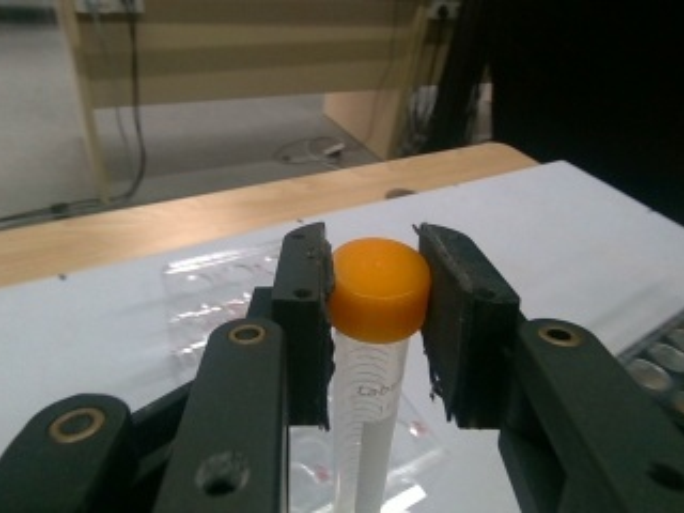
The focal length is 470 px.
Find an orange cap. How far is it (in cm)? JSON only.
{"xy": [379, 289], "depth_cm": 8.6}
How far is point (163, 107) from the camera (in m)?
2.232
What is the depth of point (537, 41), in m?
1.265
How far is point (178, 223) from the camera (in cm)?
44.1
